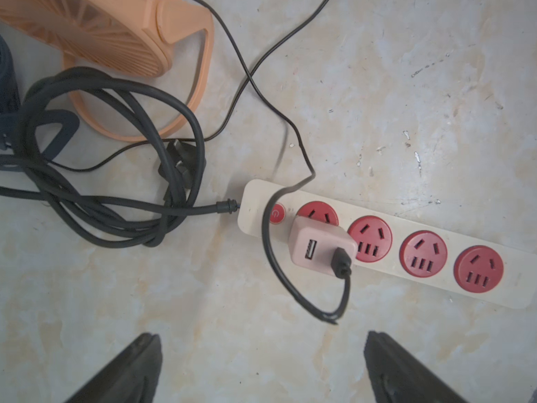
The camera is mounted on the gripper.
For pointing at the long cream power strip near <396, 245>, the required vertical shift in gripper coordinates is down.
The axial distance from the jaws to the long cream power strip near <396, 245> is 9.6 centimeters.
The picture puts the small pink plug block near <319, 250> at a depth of 15.2 centimeters.
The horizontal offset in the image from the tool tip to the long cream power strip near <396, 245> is 11.6 centimeters right.
